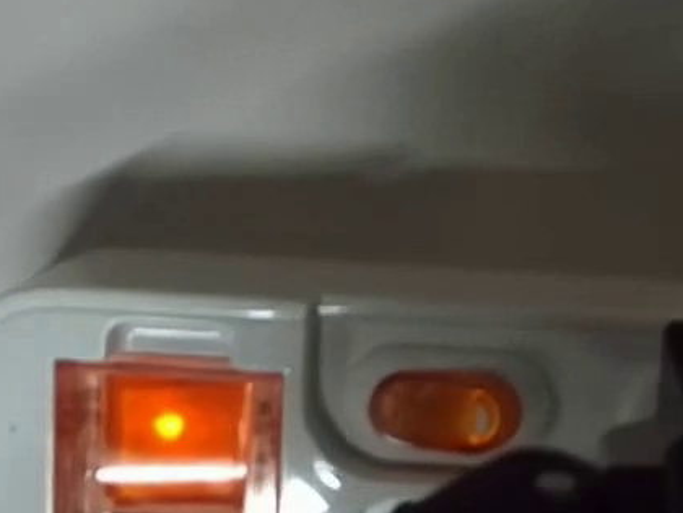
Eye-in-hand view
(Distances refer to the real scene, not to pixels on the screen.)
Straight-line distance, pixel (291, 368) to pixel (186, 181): 2.0 inches.
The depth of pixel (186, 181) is 8.3 inches.
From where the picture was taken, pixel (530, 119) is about 8.0 inches away.
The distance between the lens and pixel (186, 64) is 8.2 inches.
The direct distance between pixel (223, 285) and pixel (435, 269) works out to 1.5 inches.
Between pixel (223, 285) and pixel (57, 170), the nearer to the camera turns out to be pixel (223, 285).
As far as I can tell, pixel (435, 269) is 8.0 inches from the camera.
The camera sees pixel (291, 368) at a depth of 6.9 inches.
